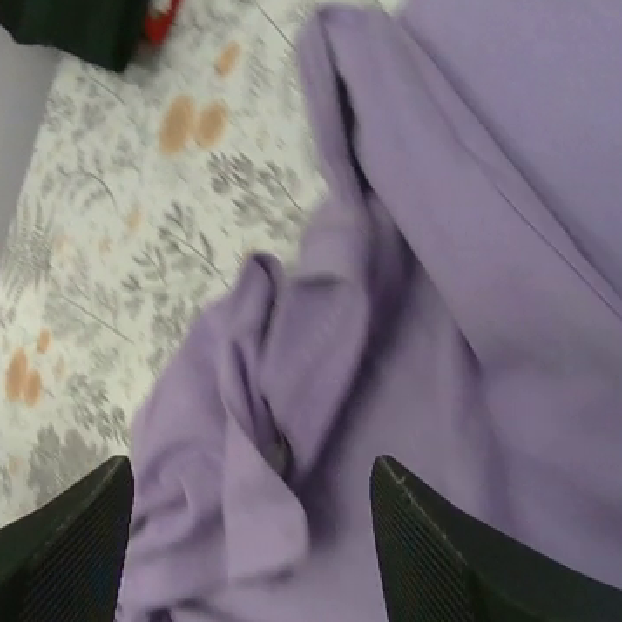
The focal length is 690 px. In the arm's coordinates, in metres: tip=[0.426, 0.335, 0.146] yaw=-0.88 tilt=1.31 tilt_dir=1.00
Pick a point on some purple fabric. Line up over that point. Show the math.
Purple fabric: pixel (540, 300)
Spot straight below the gripper: (532, 511)
Gap right in the picture ≈ 0.013 m
Gap up in the picture ≈ 0.071 m
Picture right, in the arm's axes = (cos(yaw), sin(yaw)) = (cos(-0.88), sin(-0.88)) = (0.637, -0.771)
Picture up, in the arm's axes = (-sin(yaw), cos(yaw)) = (0.771, 0.637)
Move = gap right × picture right + gap up × picture up = 0.013 × (0.637, -0.771) + 0.071 × (0.771, 0.637) = (0.063, 0.035) m
Target = tip + move = (0.426, 0.335) + (0.063, 0.035) = (0.489, 0.370) m
Length of the move = √(0.063² + 0.035²) = 0.072 m
Lined up to begin with (within 0.02 m)? 0.072 ≥ 0.02, so no
